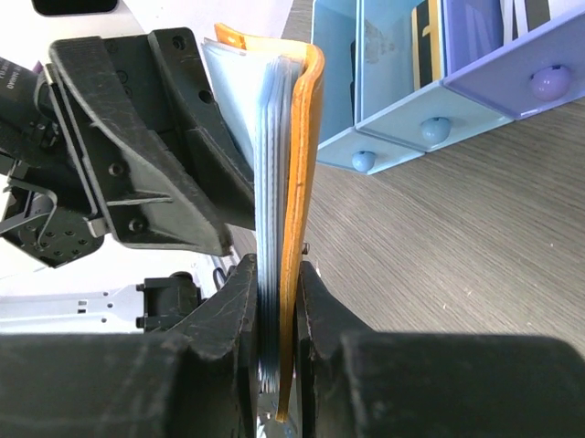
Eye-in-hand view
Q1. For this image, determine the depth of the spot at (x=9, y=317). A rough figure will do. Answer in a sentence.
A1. That's 42 cm.

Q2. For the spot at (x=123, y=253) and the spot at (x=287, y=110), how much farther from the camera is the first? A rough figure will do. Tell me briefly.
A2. by 68 cm

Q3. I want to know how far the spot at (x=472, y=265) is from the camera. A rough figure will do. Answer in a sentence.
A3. I'd say 28 cm.

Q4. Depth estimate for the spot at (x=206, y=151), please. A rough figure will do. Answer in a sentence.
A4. The camera is 18 cm from the spot at (x=206, y=151).

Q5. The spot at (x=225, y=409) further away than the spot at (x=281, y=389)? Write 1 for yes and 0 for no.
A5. 0

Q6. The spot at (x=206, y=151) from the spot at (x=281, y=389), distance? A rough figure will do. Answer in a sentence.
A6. It's about 11 cm.

